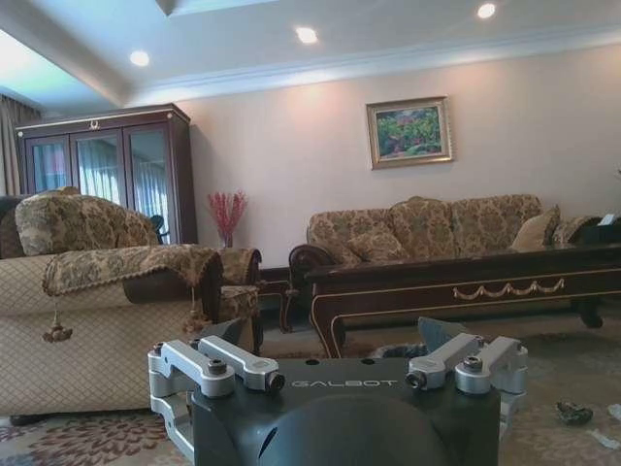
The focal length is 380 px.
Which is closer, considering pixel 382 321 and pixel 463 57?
pixel 382 321

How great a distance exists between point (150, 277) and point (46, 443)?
703mm

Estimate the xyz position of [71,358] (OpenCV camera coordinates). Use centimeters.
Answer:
(-96.3, 47.4, 150.9)

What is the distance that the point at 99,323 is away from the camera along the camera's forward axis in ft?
4.95

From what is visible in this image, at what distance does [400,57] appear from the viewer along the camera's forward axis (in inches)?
148.40

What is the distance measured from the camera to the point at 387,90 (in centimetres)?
377.6

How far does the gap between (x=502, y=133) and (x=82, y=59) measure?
390.6cm

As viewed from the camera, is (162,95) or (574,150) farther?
(162,95)

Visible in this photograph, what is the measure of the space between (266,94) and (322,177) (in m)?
1.03

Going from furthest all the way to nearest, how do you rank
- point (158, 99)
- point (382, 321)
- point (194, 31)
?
point (158, 99)
point (194, 31)
point (382, 321)

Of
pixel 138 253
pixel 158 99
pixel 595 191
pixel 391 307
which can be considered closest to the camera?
pixel 138 253

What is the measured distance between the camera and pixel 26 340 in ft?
4.98

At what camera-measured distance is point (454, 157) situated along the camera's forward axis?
12.140 ft

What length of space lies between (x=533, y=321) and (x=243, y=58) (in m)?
3.34

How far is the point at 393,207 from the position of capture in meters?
3.55

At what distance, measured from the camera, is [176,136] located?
3555mm

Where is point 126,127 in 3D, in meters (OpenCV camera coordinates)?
(-1.730, -1.035, 3.520)

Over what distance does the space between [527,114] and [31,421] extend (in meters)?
4.31

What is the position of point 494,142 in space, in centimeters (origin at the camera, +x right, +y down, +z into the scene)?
(174.2, -93.7, 367.6)

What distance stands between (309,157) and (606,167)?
2.82 m

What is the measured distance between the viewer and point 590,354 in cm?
176.2

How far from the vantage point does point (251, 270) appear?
7.675 ft

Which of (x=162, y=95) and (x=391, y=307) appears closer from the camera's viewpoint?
(x=391, y=307)
